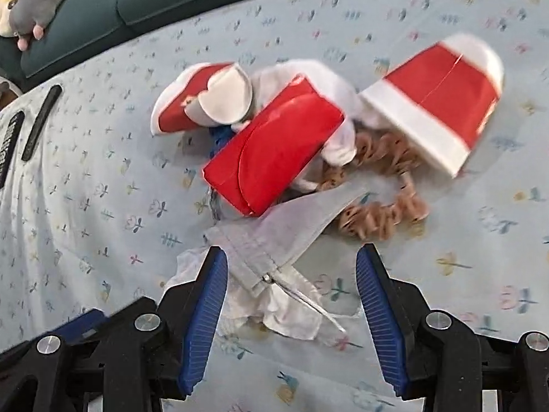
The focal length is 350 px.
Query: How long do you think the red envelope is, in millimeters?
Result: 90 millimetres.
